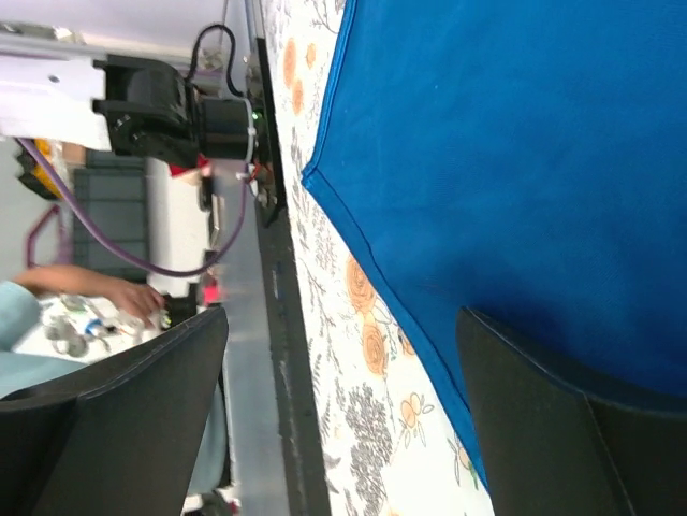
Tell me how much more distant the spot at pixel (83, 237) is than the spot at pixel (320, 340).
I'd say 187.3 cm.

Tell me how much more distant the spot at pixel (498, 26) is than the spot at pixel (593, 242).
I'd say 2.8 cm.

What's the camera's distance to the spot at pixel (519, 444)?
About 9.2 cm from the camera.

